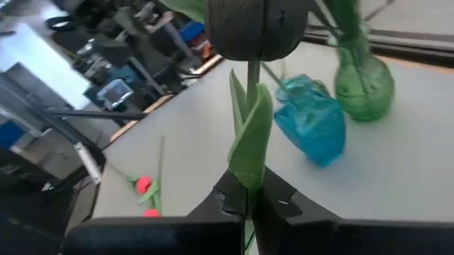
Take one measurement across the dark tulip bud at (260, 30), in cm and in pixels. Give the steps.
Physical size ≈ 3.7 cm
Edges: (205, 30), (304, 30)
Size in pixels = 304 − 205 = 99 px
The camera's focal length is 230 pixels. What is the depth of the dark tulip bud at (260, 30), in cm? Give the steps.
Distance from the camera = focal length × physical size ÷ size in pixels = 230 × 3.7 ÷ 99 = 8.6 cm
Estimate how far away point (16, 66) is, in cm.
310.2
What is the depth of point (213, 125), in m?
0.574
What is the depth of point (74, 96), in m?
3.523
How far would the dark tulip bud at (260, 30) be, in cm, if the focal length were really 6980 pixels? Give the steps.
Distance from the camera = focal length × physical size ÷ size in pixels = 6980 × 3.7 ÷ 99 = 260.9 cm
